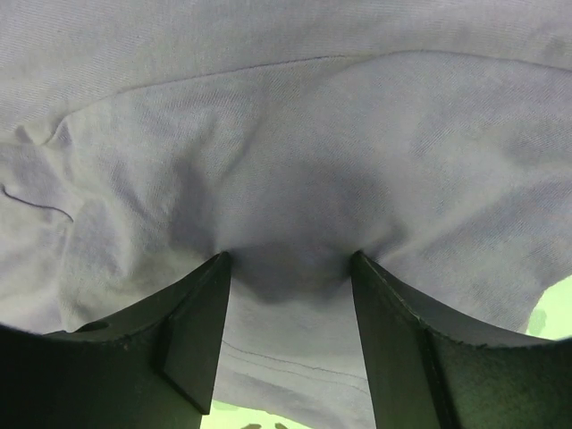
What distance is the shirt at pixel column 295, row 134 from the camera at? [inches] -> Somewhere near 4.8 inches.
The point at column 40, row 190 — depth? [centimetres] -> Roughly 13.9 centimetres from the viewpoint.
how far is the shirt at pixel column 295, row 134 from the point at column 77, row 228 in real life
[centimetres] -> roughly 9.9 centimetres
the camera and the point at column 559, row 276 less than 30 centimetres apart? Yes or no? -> Yes
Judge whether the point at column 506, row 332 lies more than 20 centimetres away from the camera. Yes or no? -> No
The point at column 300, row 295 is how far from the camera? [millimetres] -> Its depth is about 155 millimetres.
